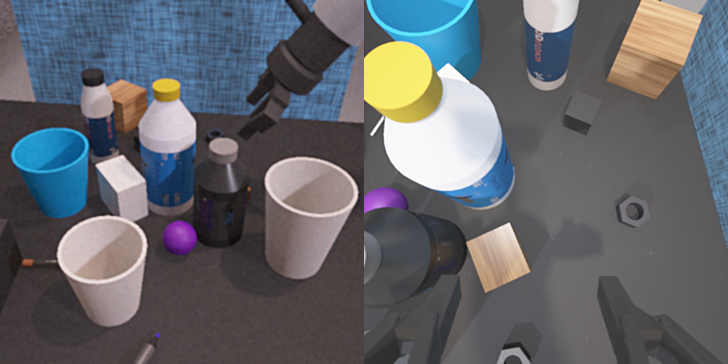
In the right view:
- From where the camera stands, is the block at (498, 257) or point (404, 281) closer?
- point (404, 281)
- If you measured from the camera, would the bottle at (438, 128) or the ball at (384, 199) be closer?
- the bottle
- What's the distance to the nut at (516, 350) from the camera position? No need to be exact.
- approximately 9 inches
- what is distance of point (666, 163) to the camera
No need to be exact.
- approximately 11 inches
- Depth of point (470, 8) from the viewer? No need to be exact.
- approximately 8 inches
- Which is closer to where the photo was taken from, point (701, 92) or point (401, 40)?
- point (401, 40)
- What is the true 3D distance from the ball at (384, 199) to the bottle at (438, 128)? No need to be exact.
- approximately 6 inches
